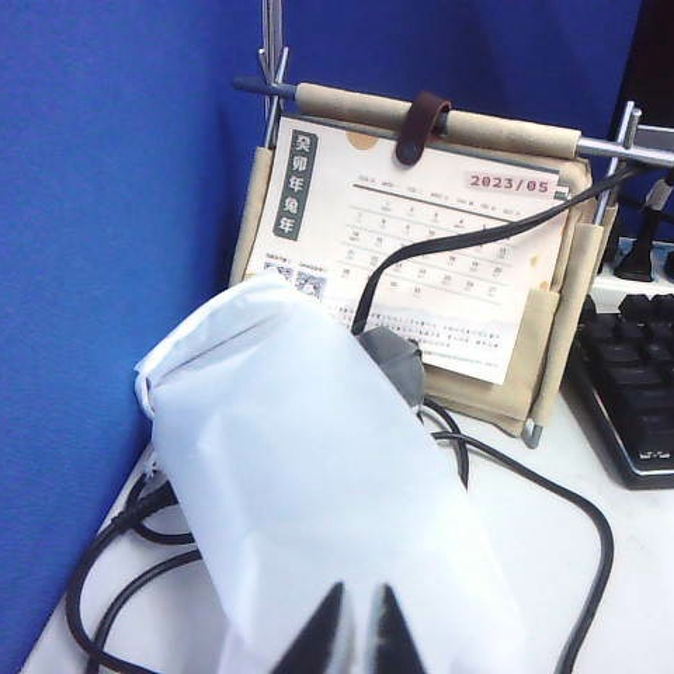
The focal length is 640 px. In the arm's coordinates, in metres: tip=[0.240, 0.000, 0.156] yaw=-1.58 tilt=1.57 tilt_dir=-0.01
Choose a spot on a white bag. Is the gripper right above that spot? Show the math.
White bag: at (313, 478)
Spot straight below the gripper: below the picture
Gap right in the picture ≈ -0.027 m
Gap up in the picture ≈ 0.113 m
Picture right, in the arm's axes = (cos(yaw), sin(yaw)) = (cos(-1.58), sin(-1.58)) = (-0.009, -1.000)
Picture up, in the arm's axes = (-sin(yaw), cos(yaw)) = (1.000, -0.009)
Move = gap right × picture right + gap up × picture up = -0.027 × (-0.009, -1.000) + 0.113 × (1.000, -0.009) = (0.113, 0.026) m
Target = tip + move = (0.240, 0.000) + (0.113, 0.026) = (0.353, 0.026) m
Distance to move = √(0.113² + 0.026²) = 0.116 m
Lined up (within 0.02 m)? 0.116 ≥ 0.02, so no
